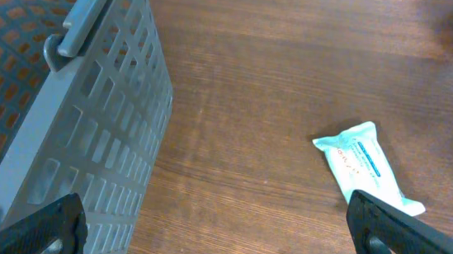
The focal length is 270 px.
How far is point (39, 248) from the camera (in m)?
0.072
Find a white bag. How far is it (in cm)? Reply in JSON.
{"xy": [355, 156], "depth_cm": 34.7}
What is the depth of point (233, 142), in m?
0.406
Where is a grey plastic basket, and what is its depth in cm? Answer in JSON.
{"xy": [82, 151], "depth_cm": 19.3}
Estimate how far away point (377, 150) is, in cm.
34.1
